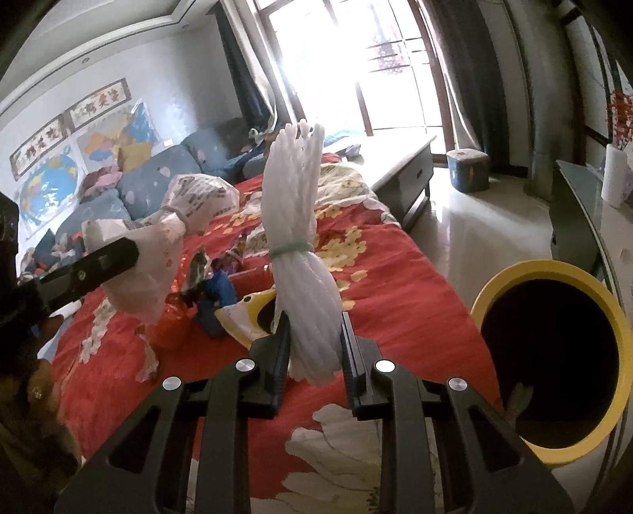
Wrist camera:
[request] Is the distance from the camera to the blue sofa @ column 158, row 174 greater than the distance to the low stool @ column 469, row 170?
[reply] yes
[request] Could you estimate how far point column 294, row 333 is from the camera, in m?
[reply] 0.10
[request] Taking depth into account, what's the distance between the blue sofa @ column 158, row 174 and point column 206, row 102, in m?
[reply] 1.31
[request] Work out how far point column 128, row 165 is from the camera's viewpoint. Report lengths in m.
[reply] 1.99
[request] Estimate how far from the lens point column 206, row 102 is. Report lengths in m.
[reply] 2.56
